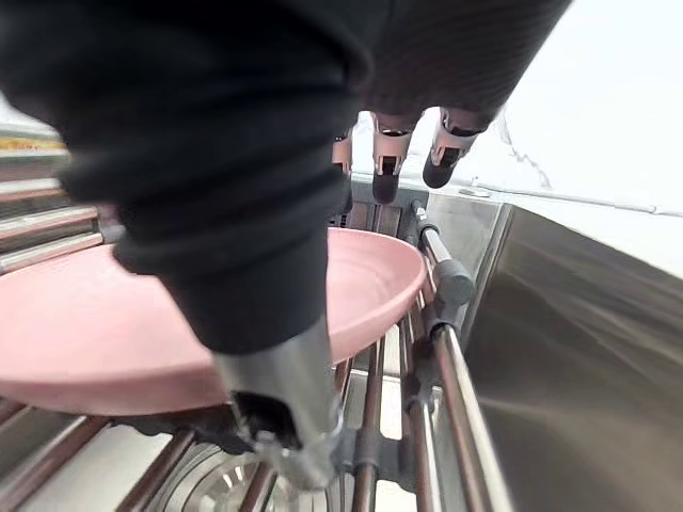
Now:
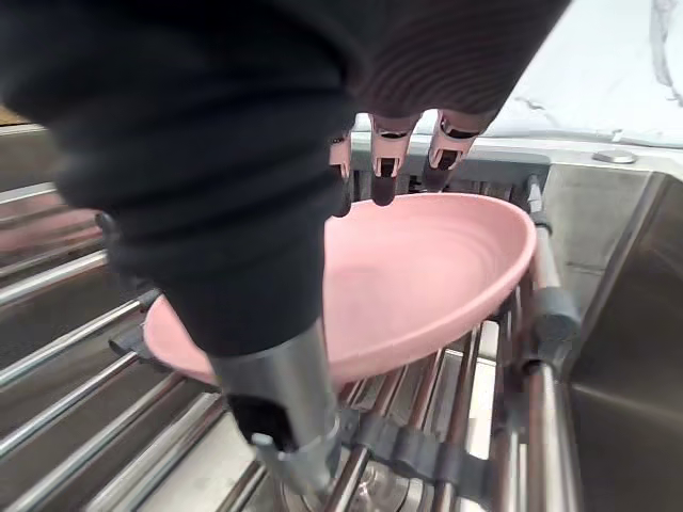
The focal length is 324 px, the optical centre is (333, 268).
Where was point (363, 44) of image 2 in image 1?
on the gripper
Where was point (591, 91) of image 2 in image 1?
hidden
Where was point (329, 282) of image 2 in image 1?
hidden
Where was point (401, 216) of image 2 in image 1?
hidden
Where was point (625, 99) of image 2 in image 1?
[479, 153]
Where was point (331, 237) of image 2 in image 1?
hidden
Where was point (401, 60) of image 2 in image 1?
on the gripper
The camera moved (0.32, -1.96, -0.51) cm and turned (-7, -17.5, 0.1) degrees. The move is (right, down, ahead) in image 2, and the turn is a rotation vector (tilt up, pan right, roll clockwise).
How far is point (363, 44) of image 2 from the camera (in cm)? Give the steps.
In image 1: it moves with the camera, so can't triangulate
Estimated depth ≈ 5.0 cm
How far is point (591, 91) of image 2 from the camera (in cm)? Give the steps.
In image 1: hidden, so can't triangulate
Estimated depth ≈ 30.8 cm
